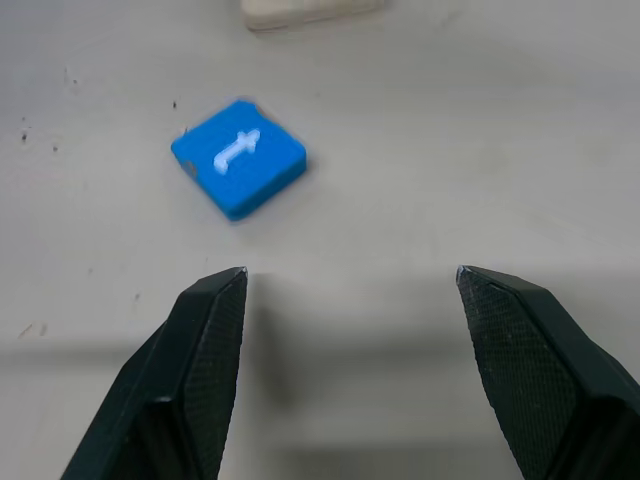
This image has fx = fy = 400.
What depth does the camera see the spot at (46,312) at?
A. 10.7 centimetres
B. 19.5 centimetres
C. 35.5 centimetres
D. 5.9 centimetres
A.
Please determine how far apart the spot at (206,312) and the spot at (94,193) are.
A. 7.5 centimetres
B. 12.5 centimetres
A.
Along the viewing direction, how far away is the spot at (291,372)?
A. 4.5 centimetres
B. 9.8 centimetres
B.
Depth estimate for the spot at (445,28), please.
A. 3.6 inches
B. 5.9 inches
B.
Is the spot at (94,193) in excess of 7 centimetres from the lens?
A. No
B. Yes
B.
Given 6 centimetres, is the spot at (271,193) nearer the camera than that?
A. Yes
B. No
B.
